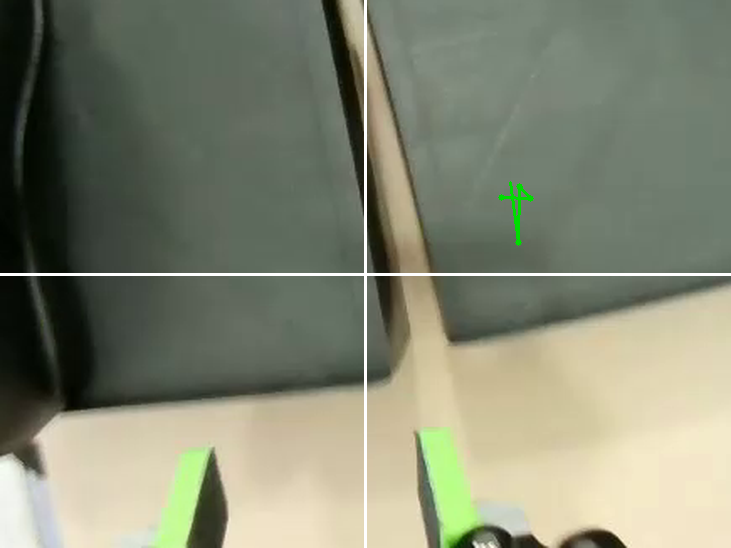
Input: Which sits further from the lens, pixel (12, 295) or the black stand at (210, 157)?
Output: the black stand at (210, 157)
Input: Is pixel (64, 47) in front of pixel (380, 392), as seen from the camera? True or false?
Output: true
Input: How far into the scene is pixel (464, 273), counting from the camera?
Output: approximately 0.223 metres
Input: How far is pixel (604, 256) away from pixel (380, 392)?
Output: approximately 0.128 metres
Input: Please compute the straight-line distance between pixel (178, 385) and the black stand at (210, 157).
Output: approximately 0.094 metres
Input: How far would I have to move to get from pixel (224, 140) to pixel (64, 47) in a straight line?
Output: approximately 0.085 metres
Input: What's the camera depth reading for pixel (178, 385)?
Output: approximately 0.240 metres
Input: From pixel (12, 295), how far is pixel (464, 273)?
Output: approximately 0.164 metres
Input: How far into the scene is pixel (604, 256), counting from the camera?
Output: approximately 0.216 metres
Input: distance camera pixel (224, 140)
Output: approximately 0.220 metres
